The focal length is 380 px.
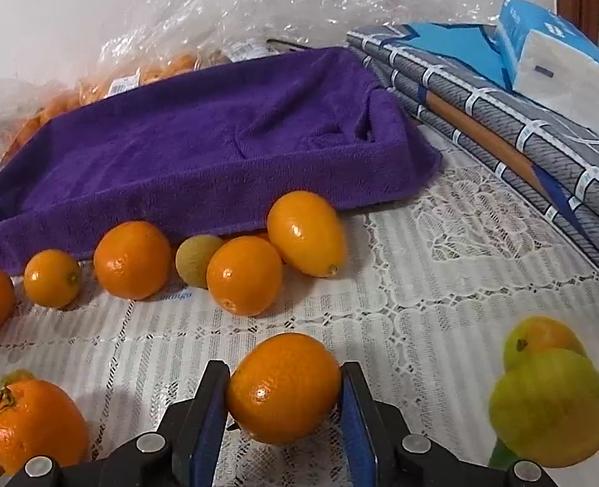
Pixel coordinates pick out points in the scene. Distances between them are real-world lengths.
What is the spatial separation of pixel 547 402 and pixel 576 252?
0.286 ft

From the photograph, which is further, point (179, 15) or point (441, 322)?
point (179, 15)

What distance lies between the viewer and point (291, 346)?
0.349 feet

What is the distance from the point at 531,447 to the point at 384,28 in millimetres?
336

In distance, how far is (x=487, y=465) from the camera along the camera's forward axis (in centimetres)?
9.5

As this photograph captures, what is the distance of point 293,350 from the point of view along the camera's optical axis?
0.346 feet

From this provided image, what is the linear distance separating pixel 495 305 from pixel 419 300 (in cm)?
3.3

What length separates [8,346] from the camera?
0.531 feet

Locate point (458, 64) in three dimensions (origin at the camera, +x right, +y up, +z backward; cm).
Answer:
(12.4, 14.2, -25.3)

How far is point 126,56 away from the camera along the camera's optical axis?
0.414 meters

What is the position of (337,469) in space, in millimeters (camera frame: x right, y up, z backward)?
(13, -71, -104)

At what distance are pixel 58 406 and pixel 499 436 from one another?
6.07 inches

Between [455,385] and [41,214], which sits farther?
[41,214]

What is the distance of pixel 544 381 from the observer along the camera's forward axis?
11.2 cm

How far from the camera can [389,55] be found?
25.7 centimetres

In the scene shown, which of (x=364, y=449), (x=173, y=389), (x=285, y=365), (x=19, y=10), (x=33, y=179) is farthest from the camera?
(x=19, y=10)

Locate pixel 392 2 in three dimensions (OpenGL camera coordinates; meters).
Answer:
(0.115, 0.294, -0.380)

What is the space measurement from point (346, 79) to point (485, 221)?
6.68 inches

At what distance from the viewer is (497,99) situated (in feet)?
0.609

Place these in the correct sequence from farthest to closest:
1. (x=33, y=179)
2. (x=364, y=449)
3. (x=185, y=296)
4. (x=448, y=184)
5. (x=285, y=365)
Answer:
(x=33, y=179) > (x=448, y=184) > (x=185, y=296) > (x=285, y=365) > (x=364, y=449)

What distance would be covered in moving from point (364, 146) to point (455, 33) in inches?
9.52

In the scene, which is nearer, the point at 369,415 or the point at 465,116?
the point at 369,415

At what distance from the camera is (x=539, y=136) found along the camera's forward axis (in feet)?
0.526
